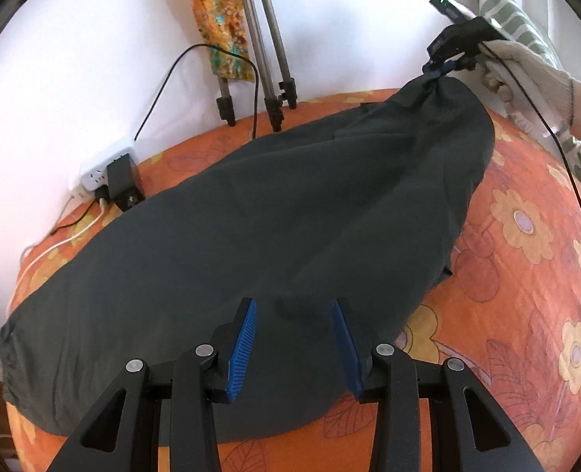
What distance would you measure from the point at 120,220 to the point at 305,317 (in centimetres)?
19.7

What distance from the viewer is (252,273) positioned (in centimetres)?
15.2

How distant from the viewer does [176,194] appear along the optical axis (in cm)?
19.7

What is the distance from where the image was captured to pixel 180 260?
16.2 cm

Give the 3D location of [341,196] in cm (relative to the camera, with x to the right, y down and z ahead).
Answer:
(3.8, -3.0, 17.9)

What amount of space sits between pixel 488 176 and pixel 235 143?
322mm

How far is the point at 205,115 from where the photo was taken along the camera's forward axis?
1.031 ft

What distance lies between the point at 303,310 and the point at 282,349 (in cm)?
2.5

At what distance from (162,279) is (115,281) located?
50 mm

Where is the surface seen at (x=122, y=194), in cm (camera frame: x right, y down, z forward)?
(-18.9, -4.7, 21.8)

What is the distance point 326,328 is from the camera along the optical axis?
0.122m

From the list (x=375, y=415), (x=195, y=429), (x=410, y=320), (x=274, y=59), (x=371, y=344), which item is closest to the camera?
(x=195, y=429)

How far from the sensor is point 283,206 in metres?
0.178

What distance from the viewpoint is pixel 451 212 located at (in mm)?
145

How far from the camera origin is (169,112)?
28.6 centimetres

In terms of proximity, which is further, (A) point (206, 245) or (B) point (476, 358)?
(A) point (206, 245)

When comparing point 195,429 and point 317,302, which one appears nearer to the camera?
point 195,429

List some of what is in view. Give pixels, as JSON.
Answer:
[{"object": "bed sheet", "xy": [514, 295]}]
